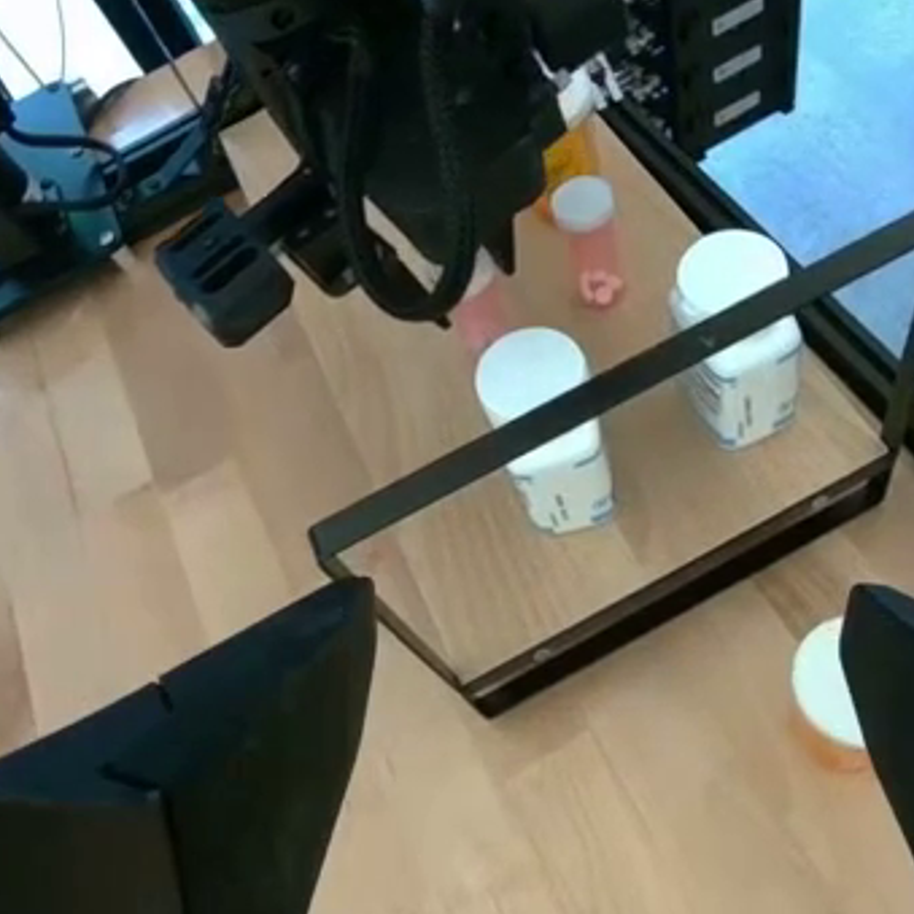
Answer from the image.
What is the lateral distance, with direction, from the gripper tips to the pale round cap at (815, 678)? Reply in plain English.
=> Seen from the wrist camera, the pale round cap at (815, 678) is offset from the fingertips by 86 mm right.
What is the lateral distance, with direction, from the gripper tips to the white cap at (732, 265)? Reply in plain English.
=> Seen from the wrist camera, the white cap at (732, 265) is offset from the fingertips by 60 mm right.
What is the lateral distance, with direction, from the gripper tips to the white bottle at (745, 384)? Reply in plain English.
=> Seen from the wrist camera, the white bottle at (745, 384) is offset from the fingertips by 68 mm right.
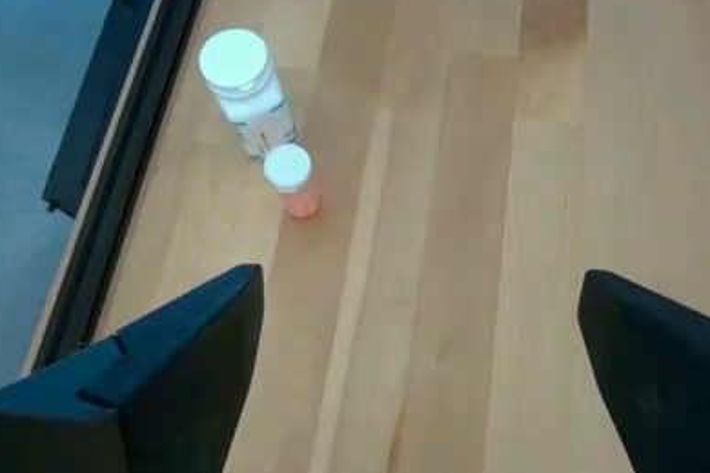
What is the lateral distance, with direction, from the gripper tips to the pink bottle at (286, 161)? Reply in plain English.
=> Seen from the wrist camera, the pink bottle at (286, 161) is offset from the fingertips by 58 mm left.
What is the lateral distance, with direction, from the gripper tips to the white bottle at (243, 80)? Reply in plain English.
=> Seen from the wrist camera, the white bottle at (243, 80) is offset from the fingertips by 82 mm left.
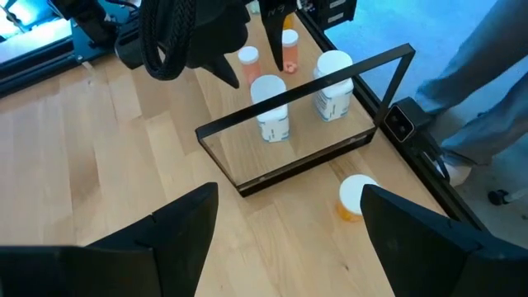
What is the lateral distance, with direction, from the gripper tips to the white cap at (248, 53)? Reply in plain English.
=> Seen from the wrist camera, the white cap at (248, 53) is offset from the fingertips by 34 mm left.
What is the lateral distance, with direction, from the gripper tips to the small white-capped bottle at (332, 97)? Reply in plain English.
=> Seen from the wrist camera, the small white-capped bottle at (332, 97) is offset from the fingertips by 67 mm right.
